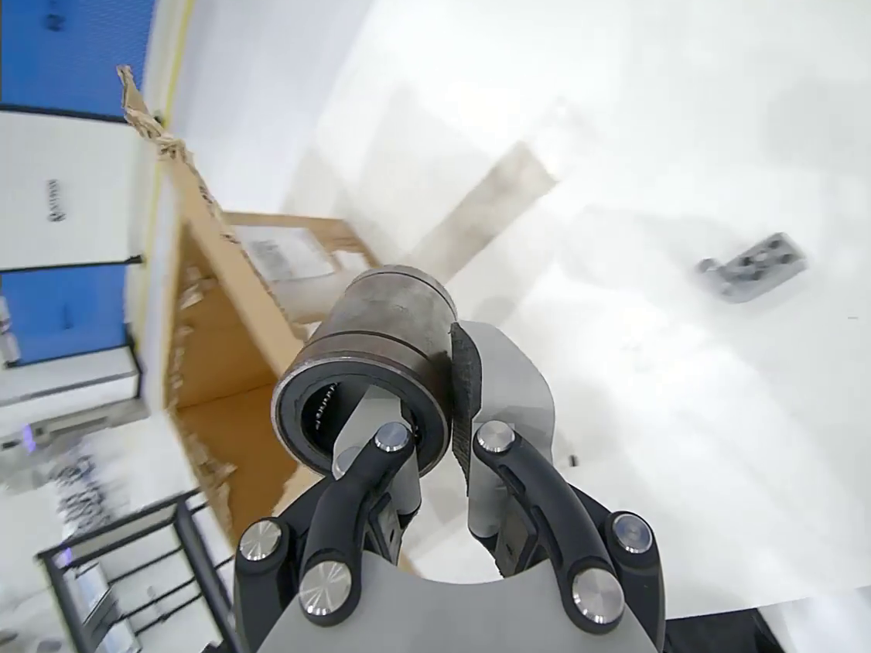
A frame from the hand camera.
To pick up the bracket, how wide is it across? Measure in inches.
1.0
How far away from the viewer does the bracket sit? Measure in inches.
7.7
